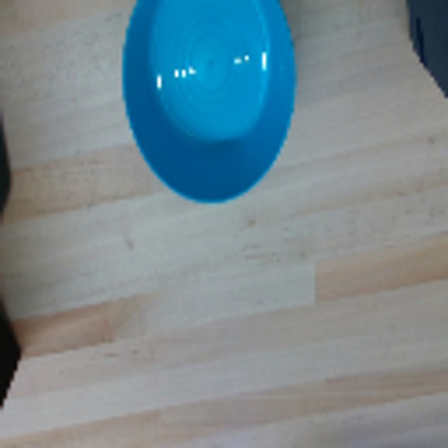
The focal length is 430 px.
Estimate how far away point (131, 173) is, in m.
0.36
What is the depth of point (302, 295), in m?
0.40
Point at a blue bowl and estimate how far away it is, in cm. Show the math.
Position in the image: (211, 85)
Edges: (127, 101), (292, 101)
Span in pixels = 292 - 127 = 165 px
Real span ~ 12.0 cm
Distance from the camera = focal length * real span / span in pixels = 430 * 12.0 / 165 = 31.3 cm
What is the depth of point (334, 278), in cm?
39.4
